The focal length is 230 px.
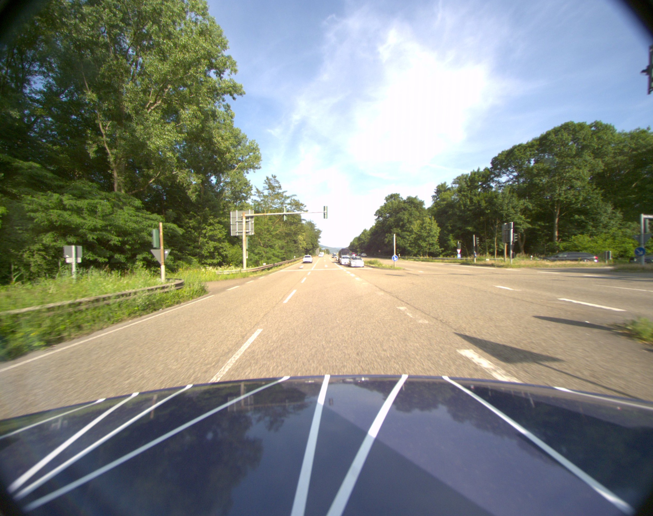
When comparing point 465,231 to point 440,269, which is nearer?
point 440,269

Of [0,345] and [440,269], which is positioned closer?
[0,345]

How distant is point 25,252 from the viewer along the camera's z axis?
14996 mm

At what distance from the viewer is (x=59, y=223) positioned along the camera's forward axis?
15.8m

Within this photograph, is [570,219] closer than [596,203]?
No

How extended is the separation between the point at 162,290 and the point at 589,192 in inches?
2424

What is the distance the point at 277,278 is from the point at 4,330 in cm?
1400

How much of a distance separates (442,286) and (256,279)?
1355 cm

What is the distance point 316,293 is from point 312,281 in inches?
211

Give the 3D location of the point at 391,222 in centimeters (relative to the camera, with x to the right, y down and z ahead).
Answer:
(1792, -1062, 6439)

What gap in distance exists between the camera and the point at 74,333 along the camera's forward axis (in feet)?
16.6

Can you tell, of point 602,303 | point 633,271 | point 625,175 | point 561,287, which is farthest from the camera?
point 625,175

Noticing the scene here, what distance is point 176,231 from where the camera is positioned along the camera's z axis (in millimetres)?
24452

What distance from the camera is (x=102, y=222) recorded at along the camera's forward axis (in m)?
18.5

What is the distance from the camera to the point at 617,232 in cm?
3489

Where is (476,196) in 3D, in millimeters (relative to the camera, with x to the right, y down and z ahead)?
(31821, -13678, 49014)

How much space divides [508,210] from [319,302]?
49.1 m

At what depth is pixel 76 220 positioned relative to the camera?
15344mm

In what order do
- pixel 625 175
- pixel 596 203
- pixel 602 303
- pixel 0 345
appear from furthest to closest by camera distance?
pixel 625 175 → pixel 596 203 → pixel 602 303 → pixel 0 345

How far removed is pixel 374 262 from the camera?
3125cm

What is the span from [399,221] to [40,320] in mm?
64271

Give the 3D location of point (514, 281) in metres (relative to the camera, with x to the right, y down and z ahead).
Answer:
(9.42, 1.06, 11.54)

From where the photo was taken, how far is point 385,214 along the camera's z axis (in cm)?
7075
